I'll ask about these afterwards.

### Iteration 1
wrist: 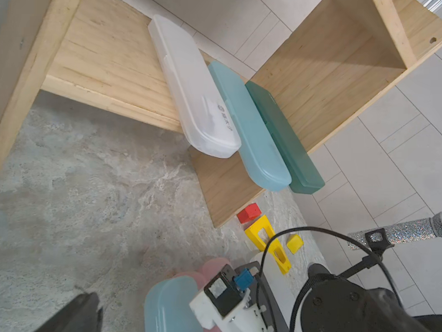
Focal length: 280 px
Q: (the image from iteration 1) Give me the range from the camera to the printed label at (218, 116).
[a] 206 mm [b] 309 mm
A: b

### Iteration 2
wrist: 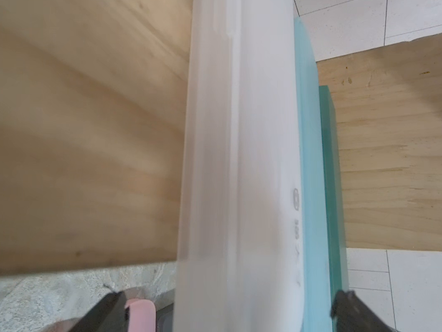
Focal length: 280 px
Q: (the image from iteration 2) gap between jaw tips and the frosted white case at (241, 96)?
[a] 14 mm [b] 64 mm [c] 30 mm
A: b
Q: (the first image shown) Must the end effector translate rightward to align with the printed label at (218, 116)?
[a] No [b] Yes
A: a
